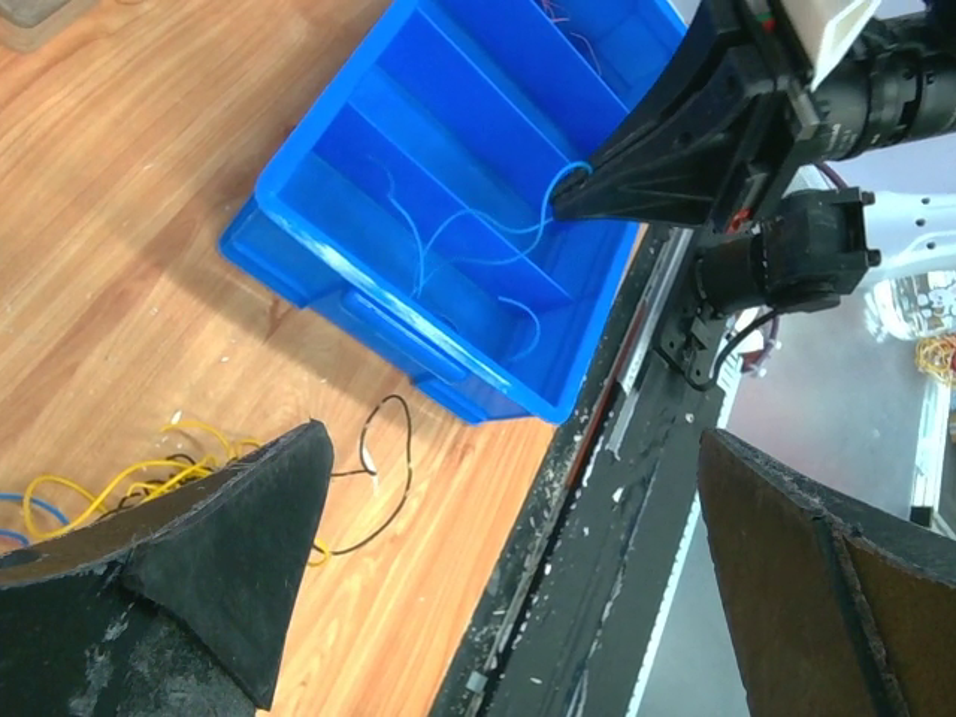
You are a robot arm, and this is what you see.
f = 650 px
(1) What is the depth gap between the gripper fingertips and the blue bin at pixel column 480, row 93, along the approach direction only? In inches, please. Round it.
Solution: 12 inches.
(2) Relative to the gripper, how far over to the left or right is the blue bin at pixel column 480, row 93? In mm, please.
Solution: 23 millimeters to the left.
